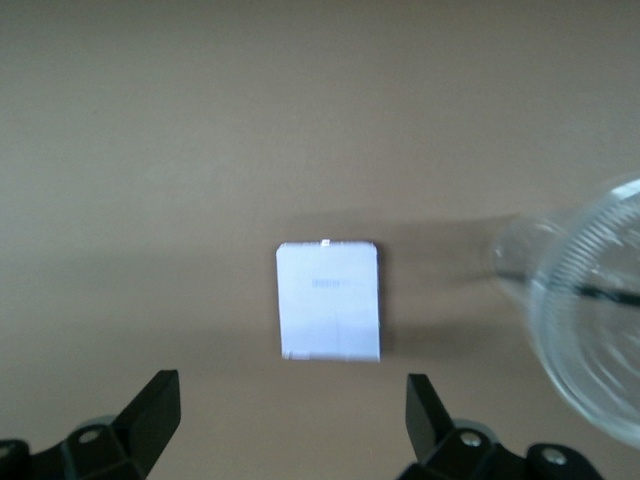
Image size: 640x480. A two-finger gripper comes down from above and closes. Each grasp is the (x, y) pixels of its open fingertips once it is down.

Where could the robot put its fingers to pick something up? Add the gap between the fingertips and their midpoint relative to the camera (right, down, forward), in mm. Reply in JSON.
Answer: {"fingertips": [[271, 298], [388, 299]], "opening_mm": 90, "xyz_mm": [5, 44, 295]}

